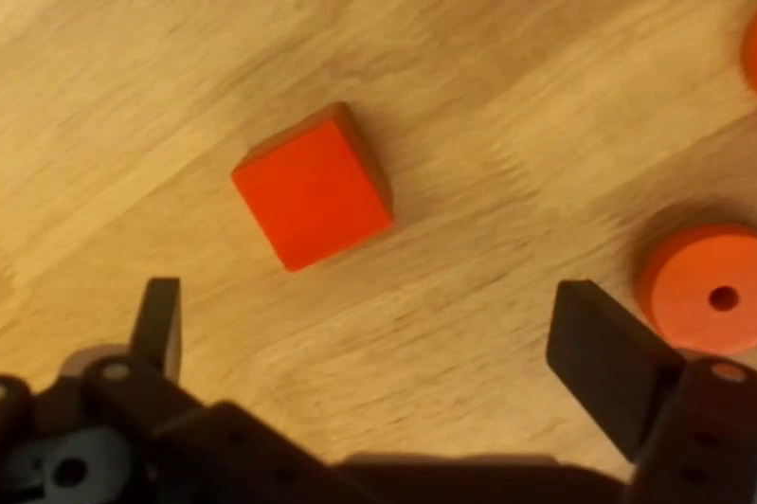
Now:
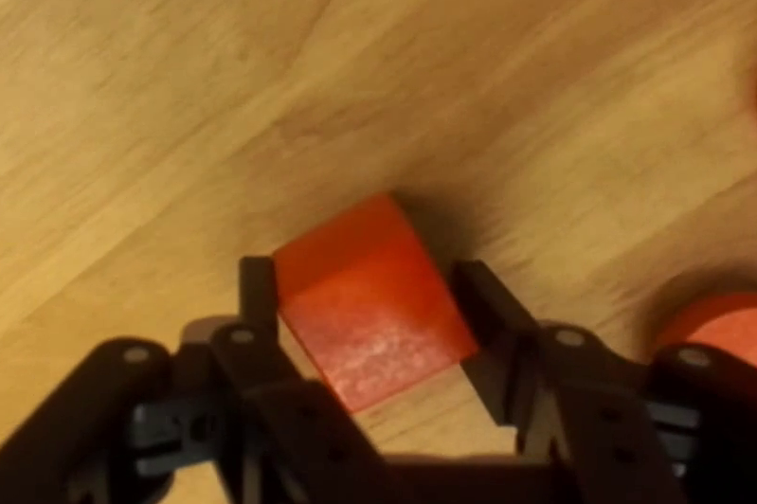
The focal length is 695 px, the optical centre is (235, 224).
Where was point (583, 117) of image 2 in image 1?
[589, 68]
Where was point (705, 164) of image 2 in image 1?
[693, 112]
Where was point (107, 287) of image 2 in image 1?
[174, 202]
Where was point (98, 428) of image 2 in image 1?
on the gripper
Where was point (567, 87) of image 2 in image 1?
[577, 41]
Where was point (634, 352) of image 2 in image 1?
[621, 272]
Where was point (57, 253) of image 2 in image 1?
[133, 171]
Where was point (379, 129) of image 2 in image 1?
[413, 73]
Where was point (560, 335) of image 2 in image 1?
on the gripper
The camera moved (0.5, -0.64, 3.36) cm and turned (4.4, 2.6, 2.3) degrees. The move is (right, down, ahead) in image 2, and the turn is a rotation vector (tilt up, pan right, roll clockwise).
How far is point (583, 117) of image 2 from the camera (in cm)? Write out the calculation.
Match in image 1: (589, 68)
Lens distortion: small
Corrected for the turn = (589, 68) rotated by (-4.4, -2.6, -2.3) degrees = (540, 113)
Parallax in x = 540 - 583 = -43 px
Pixels from centre = 540 - 235 = 305 px
Depth = (focal length × move right - pixels from centre × move ahead) / parallax = (695 × 0.5 - 305 × 3.36) / (-43) = (347.5 - 1024.8) / (-43) = -677.3 / (-43) = 15.8 cm
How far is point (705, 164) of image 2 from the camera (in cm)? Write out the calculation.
Match in image 1: (693, 112)
Lens distortion: small
Corrected for the turn = (693, 112) rotated by (-4.4, -2.6, -2.3) degrees = (641, 152)
Parallax in x = 641 - 705 = -64 px
Pixels from centre = 641 - 235 = 406 px
Depth = (focal length × move right - pixels from centre × move ahead) / parallax = (695 × 0.5 - 406 × 3.36) / (-64) = (347.5 - 1364.16) / (-64) = -1016.66 / (-64) = 15.9 cm
